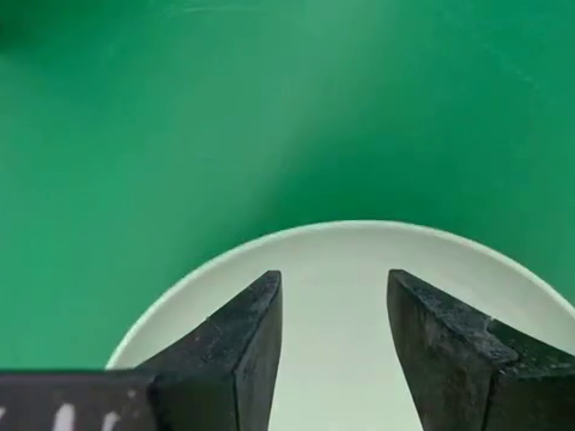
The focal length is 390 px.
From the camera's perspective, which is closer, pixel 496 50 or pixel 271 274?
pixel 271 274

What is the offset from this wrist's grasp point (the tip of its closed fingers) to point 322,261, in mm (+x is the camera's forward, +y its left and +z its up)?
(66, -2, -1)

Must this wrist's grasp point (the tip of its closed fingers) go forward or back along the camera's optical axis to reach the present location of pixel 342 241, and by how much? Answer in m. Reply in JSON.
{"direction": "forward", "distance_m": 0.064}

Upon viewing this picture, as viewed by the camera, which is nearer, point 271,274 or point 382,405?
point 271,274

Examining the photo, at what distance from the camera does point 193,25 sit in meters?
0.175

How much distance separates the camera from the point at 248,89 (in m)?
0.176

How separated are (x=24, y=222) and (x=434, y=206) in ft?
0.623

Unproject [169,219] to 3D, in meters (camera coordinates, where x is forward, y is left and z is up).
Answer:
(0.181, 0.054, -0.002)

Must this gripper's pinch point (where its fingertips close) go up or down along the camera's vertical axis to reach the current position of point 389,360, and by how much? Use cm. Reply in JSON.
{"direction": "down", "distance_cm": 4.8}

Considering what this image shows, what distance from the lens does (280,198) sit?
17.8 centimetres

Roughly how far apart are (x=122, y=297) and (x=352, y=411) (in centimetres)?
12.1

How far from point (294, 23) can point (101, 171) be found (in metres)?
0.110

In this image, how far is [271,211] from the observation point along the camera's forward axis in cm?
17.9

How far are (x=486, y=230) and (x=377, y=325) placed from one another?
6.7 cm

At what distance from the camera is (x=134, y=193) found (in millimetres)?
181

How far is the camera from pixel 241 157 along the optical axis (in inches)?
7.00

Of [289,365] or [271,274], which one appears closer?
[271,274]

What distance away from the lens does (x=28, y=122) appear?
7.09 inches

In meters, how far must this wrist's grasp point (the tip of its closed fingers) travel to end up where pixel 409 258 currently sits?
0.077

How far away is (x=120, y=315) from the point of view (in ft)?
0.604

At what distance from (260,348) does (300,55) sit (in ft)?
0.466

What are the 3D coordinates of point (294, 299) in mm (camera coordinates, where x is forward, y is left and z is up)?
(177, -3, -39)

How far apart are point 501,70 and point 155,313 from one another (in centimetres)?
19.0

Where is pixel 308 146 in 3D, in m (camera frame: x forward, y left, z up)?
(0.176, -0.010, 0.031)

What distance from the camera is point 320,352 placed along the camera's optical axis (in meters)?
0.179
